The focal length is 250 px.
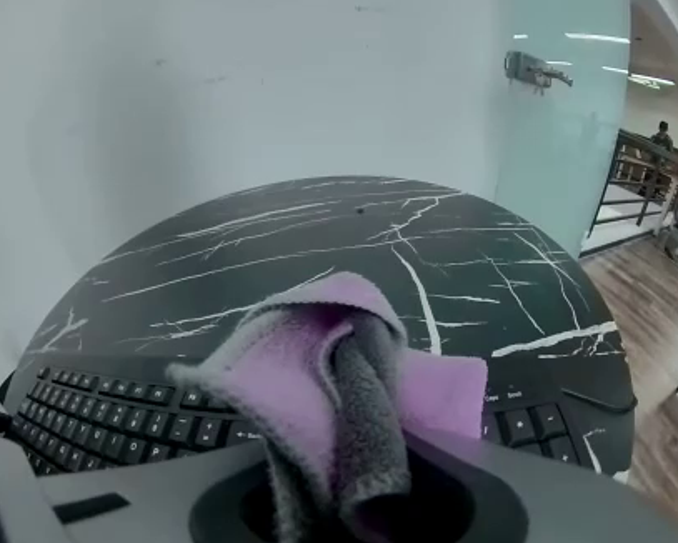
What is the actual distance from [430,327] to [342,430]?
135 mm

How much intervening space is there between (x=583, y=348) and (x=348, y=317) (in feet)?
0.655

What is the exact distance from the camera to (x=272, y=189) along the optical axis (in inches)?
23.67

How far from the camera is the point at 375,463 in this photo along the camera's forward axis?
0.206 feet

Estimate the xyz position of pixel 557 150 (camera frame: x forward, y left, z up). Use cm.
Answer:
(62.9, -70.4, 42.5)

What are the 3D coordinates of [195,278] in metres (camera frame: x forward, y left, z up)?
(0.292, 0.178, -0.006)

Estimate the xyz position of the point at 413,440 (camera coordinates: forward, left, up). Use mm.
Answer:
(73, -26, -59)

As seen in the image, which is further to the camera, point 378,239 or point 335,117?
point 335,117

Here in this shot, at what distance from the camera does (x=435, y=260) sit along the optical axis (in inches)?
10.44

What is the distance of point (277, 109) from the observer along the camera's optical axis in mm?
563

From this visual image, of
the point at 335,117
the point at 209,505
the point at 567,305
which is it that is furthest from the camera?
the point at 335,117

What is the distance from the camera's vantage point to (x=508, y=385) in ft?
0.368

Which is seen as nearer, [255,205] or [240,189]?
[255,205]

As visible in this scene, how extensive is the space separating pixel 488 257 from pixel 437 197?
22.2 centimetres

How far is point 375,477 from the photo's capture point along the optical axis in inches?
2.36

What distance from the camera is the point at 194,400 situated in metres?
0.128

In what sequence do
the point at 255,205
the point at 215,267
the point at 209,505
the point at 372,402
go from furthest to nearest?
1. the point at 255,205
2. the point at 215,267
3. the point at 372,402
4. the point at 209,505

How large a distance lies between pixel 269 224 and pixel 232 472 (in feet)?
1.271

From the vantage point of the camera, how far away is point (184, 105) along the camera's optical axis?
501 mm

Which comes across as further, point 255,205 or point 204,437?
point 255,205

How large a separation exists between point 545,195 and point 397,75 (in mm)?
644

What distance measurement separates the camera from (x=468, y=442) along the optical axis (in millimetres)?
68

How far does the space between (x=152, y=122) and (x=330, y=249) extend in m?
0.576
